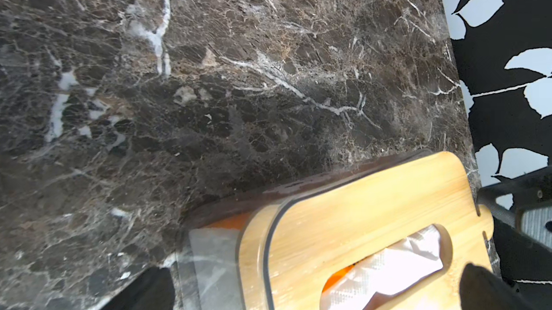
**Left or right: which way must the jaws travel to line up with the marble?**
left

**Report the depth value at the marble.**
roughly 222 mm

